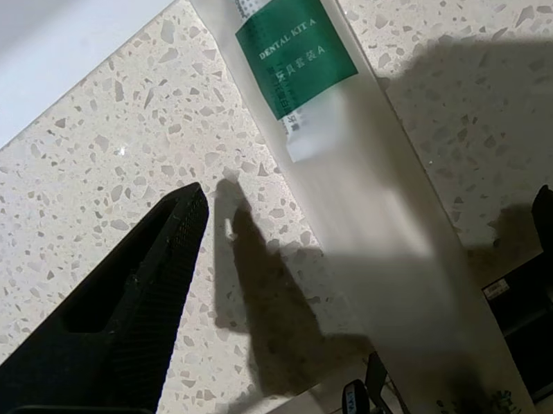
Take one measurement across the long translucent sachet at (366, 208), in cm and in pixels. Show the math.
Real size ~ 4.0 cm
Edges: (314, 235), (429, 177)
Size in pixels = sqrt((429 - 314)**2 + (235 - 177)**2) = 129 px
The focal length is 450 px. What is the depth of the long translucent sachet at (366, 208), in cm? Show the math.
Depth = focal length * real size / size in pixels = 450 * 4.0 / 129 = 14.0 cm
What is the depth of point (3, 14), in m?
0.299
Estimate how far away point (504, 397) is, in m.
0.135
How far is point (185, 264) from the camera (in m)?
0.118
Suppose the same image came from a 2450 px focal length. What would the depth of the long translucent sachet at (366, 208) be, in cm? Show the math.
Depth = focal length * real size / size in pixels = 2450 * 4.0 / 129 = 76.0 cm
